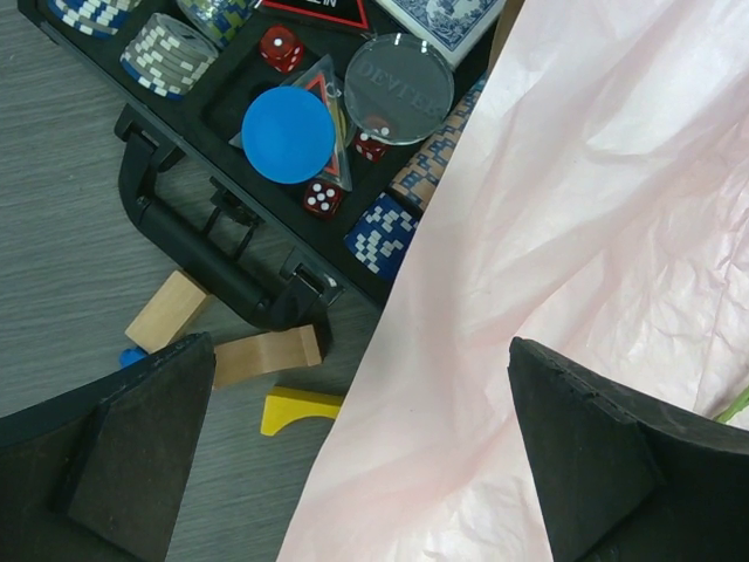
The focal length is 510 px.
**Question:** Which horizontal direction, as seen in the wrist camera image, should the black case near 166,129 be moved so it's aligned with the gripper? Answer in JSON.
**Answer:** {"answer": "right"}

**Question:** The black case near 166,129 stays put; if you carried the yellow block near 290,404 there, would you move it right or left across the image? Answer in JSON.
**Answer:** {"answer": "left"}

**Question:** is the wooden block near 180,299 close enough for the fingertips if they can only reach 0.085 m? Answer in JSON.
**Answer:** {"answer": false}

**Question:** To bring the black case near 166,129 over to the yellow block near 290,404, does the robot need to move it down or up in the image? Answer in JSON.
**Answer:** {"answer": "down"}

